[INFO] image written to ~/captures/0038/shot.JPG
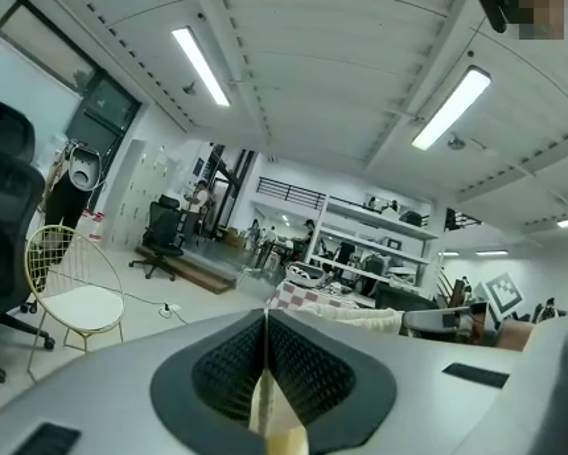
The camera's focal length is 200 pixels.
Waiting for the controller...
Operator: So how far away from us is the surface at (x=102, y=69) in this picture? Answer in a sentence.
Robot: The surface at (x=102, y=69) sits about 1.8 m away.
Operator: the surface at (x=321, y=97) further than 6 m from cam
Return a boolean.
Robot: false
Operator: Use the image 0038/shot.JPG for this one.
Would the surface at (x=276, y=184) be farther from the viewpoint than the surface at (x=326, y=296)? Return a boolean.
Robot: true
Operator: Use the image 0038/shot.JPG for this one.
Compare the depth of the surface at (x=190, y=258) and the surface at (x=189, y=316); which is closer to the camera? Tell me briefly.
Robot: The surface at (x=189, y=316), it seems.
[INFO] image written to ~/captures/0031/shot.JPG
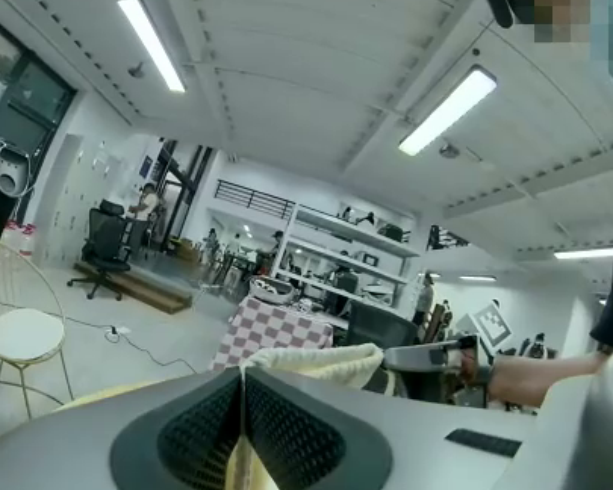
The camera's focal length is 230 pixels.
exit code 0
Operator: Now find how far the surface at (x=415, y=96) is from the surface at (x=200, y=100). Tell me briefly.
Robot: 2.7 m or so.
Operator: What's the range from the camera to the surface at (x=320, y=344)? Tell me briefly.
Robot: 1.5 m or so.
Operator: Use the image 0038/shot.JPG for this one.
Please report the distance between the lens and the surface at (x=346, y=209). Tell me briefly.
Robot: About 3.0 m from the camera.
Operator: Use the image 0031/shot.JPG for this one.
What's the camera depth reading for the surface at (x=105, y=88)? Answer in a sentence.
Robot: The camera is 2.2 m from the surface at (x=105, y=88).
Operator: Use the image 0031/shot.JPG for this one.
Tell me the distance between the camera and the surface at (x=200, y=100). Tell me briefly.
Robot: Approximately 2.7 m.
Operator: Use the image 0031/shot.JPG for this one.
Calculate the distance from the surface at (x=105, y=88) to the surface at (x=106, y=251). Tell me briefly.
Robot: Roughly 2.6 m in a straight line.
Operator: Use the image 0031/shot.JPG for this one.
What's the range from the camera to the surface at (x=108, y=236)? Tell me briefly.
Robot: About 2.0 m from the camera.
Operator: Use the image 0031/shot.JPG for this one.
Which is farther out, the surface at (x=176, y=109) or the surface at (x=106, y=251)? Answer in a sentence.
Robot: The more distant is the surface at (x=176, y=109).
